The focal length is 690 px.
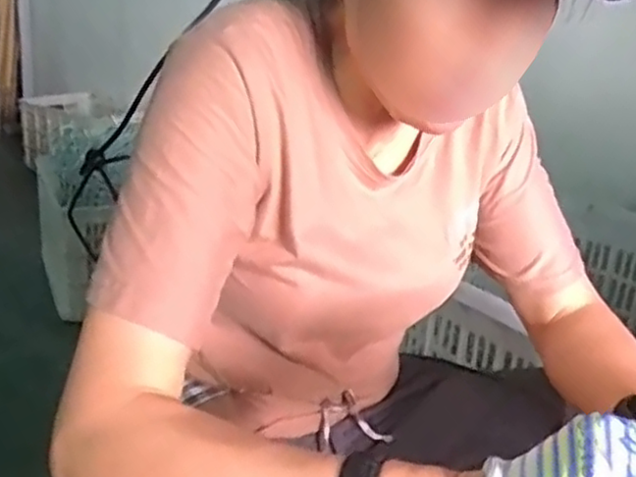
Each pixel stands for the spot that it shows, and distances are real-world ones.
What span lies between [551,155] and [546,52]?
0.30 metres

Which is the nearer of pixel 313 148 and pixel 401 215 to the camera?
pixel 313 148

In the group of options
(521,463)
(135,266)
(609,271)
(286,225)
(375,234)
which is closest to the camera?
(521,463)

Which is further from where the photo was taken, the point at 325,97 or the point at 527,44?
the point at 325,97

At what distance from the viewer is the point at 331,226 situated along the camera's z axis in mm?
572

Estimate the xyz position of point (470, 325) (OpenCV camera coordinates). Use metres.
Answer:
(0.224, 0.127, 1.031)

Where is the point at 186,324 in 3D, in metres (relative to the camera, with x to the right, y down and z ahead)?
(-0.090, 0.058, 0.478)

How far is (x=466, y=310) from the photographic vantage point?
103.1cm

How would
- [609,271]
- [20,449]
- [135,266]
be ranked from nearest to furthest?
[135,266]
[609,271]
[20,449]

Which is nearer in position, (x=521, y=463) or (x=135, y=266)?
(x=521, y=463)

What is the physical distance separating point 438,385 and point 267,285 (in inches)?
11.65

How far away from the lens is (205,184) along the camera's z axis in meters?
0.47

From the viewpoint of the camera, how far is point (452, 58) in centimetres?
45.8

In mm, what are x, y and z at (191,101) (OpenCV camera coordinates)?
(-88, -95, 477)

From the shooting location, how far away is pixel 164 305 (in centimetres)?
46.3

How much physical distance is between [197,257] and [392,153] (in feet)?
0.77

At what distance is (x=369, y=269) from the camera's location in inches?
23.46

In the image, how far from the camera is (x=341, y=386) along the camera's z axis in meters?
0.69

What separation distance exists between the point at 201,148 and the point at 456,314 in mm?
664

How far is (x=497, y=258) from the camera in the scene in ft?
2.30

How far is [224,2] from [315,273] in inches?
9.74

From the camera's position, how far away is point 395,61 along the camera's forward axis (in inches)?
18.99

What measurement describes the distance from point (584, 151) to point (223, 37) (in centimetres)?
138.9
